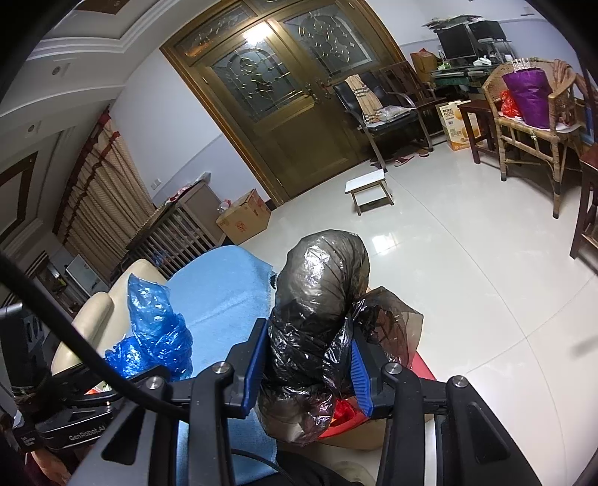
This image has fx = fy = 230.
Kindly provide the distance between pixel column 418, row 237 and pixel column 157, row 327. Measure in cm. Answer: roughly 126.5 centimetres
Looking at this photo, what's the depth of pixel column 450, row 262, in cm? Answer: It's roughly 91.9 centimetres from the lens.
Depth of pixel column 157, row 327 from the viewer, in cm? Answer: Close to 16.8 centimetres.
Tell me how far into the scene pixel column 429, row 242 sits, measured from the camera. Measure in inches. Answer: 42.5 inches from the camera.
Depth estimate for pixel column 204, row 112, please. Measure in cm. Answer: Estimated at 201.3 centimetres.
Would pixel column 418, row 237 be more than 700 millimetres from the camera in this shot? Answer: Yep
